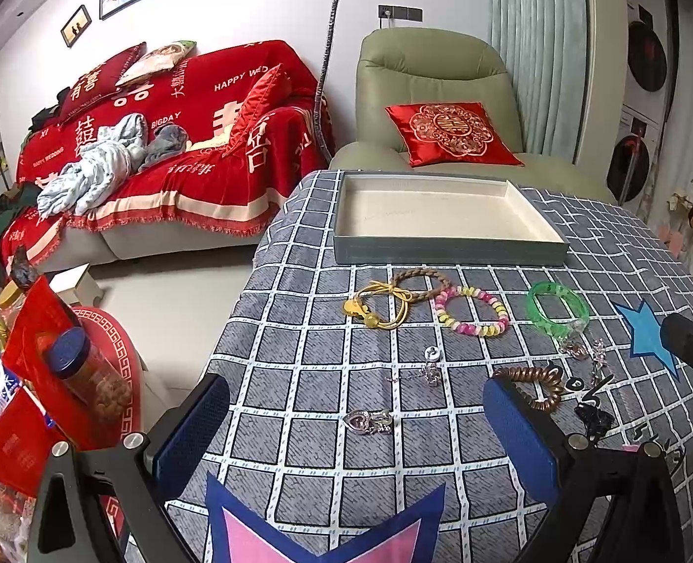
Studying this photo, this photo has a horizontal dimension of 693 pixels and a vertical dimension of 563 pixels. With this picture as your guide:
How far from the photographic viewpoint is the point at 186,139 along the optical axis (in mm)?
1274

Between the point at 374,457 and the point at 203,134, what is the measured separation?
1621 millimetres

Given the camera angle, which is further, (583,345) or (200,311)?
(200,311)

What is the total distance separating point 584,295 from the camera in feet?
0.91

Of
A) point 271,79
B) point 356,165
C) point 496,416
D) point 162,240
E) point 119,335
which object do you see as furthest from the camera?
point 162,240

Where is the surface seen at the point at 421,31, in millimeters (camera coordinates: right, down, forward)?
(333, -1164, 1024)

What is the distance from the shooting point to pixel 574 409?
0.18m

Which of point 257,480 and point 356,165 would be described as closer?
point 257,480

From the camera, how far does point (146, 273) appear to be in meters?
1.28

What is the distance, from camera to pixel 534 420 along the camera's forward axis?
0.07 meters

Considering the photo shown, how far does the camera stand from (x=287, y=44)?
49.15 inches

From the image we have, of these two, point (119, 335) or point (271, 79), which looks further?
point (271, 79)

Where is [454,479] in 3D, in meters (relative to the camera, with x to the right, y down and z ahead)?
(0.069, 0.127, 0.156)

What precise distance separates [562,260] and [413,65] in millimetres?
1213

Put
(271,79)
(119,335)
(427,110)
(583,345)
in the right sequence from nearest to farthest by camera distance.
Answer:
(583,345), (119,335), (271,79), (427,110)

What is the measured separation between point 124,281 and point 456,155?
5.198 feet

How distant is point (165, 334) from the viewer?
100.8 cm

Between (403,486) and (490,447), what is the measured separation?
0.07 meters

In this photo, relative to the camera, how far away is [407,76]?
3.628 feet

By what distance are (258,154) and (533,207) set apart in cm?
79.0

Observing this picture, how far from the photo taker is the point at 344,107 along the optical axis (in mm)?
1522

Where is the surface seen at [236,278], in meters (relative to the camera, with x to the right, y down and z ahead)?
(-0.461, -0.015, 1.223)

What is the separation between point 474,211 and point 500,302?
0.678ft
